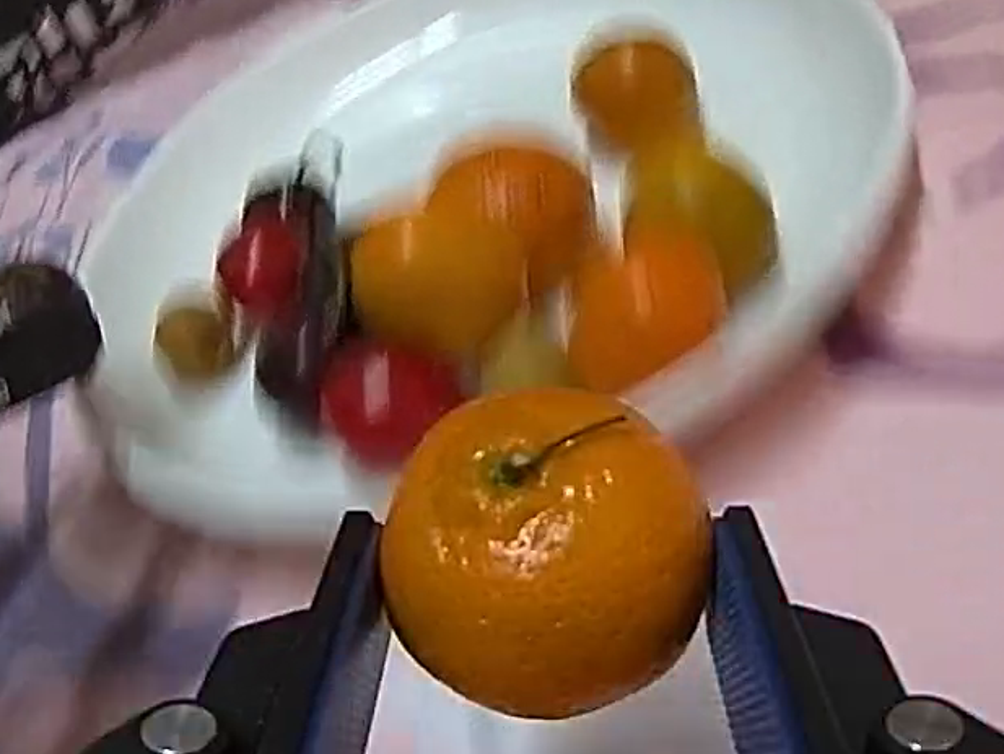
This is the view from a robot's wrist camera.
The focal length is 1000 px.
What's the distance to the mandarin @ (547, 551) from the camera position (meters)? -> 0.101 m
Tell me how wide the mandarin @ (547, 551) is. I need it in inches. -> 1.5 in
